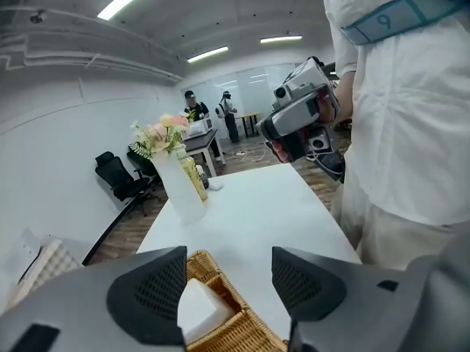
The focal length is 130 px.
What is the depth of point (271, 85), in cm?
407.0
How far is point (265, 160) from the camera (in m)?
2.630
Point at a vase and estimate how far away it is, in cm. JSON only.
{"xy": [184, 198], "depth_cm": 38.7}
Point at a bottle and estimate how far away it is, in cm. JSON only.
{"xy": [188, 162], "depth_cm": 43.6}
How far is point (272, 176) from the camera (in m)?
0.562
